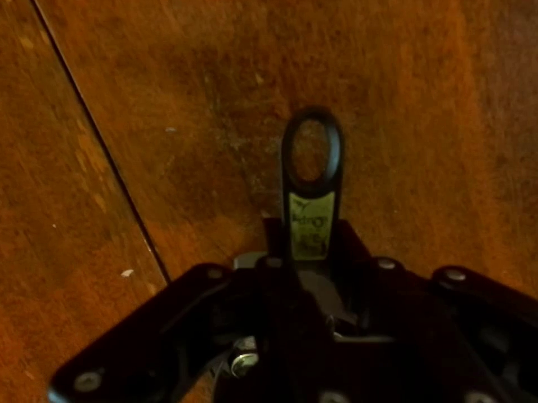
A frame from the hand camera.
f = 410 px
To fit around the yellow label @ (312, 210), the fingers should spread 0.6in.
The range from the camera to the yellow label @ (312, 210) is 6.2in.
